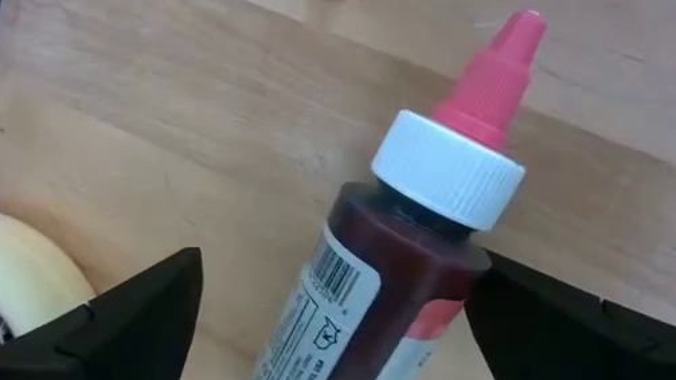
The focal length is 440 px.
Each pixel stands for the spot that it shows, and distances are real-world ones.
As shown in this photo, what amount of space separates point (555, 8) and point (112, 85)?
0.358 feet

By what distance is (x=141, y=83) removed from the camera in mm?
113

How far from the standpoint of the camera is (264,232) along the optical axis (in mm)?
116

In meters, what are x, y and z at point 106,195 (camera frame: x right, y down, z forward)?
(-0.067, 0.002, 0.121)

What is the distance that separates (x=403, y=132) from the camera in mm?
85

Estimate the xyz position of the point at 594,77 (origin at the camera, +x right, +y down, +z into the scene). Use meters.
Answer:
(0.055, -0.024, 0.098)

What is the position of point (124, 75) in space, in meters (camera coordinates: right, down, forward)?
(-0.058, -0.031, 0.113)

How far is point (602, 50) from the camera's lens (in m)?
0.097

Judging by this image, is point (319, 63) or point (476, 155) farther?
point (319, 63)

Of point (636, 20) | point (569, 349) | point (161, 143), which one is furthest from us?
point (161, 143)

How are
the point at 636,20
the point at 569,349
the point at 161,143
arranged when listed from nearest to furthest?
the point at 569,349 → the point at 636,20 → the point at 161,143

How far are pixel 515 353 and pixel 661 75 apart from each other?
6.5 cm

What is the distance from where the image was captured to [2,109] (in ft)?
0.394

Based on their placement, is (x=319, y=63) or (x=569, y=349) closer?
(x=569, y=349)

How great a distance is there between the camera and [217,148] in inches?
4.44

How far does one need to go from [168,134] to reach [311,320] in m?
0.064

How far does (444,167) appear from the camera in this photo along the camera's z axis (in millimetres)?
81

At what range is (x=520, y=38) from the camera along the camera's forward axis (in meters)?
0.082

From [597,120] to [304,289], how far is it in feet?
0.240

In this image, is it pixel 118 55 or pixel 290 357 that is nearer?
pixel 290 357

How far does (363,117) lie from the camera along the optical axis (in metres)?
0.106

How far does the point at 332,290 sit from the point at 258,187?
1.61 inches

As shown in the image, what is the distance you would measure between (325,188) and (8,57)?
9.9 cm
